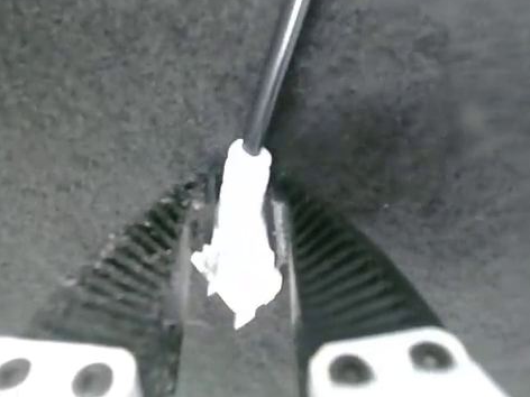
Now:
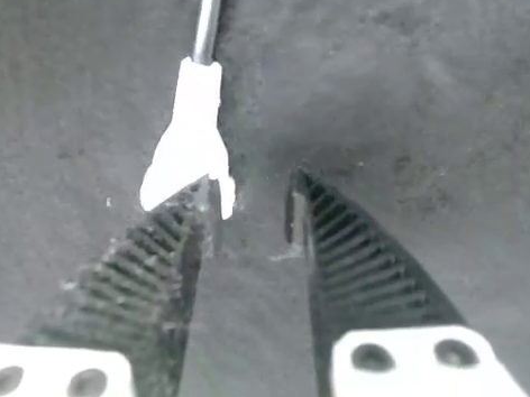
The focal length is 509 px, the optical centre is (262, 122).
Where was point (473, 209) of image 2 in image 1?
[511, 254]
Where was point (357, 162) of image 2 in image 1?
[383, 203]
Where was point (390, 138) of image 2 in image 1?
[419, 183]
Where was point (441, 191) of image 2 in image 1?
[476, 236]
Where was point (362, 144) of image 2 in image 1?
[387, 188]
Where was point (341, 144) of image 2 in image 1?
[364, 188]
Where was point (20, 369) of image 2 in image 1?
on the gripper
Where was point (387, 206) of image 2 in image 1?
[415, 250]
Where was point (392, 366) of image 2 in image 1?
on the gripper
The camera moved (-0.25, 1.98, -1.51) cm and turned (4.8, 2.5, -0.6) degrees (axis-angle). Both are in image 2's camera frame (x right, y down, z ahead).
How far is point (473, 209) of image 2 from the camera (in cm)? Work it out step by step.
Same point in image 1: (511, 254)
Lens distortion: small
With the camera's turn undone = (511, 254) rotated by (-4.8, -2.5, 0.6) degrees = (488, 300)
Disparity in y = 300 − 209 = 91 px
Pixels from centre = 300 − 122 = 178 px
Depth = (focal length × move down − pixels from centre × move ahead) / disparity = (509 × 1.98 − 178 × (-1.51)) / 91 = (1007.82 − (-268.78)) / 91 = 1276.6 / 91 = 14.0 cm
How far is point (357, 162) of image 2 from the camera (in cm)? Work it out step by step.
Same point in image 1: (383, 203)
Lens distortion: small
With the camera's turn undone = (383, 203) rotated by (-4.8, -2.5, 0.6) degrees = (361, 248)
Disparity in y = 248 − 162 = 86 px
Pixels from centre = 248 − 122 = 126 px
Depth = (focal length × move down − pixels from centre × move ahead) / disparity = (509 × 1.98 − 126 × (-1.51)) / 86 = (1007.82 − (-190.26)) / 86 = 1198.08 / 86 = 13.9 cm
